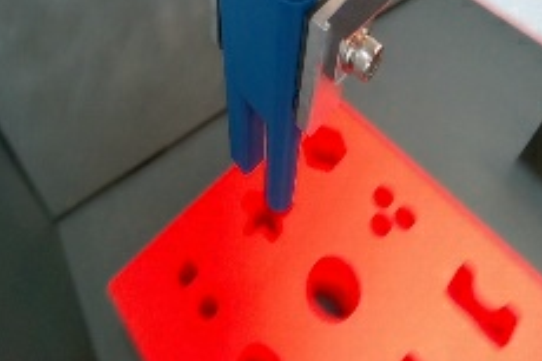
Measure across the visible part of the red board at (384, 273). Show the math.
Real span: about 29.7 cm
Edges: (121, 273), (536, 273)
Span in pixels = 536 - 121 = 415 px
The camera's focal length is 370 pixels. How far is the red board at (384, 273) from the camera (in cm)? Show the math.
Distance from the camera = focal length * real span / span in pixels = 370 * 29.7 / 415 = 26.5 cm
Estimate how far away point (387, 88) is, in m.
0.428
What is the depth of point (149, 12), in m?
0.363
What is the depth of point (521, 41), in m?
0.472
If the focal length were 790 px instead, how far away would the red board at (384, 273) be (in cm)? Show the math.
Distance from the camera = focal length * real span / span in pixels = 790 * 29.7 / 415 = 56.5 cm
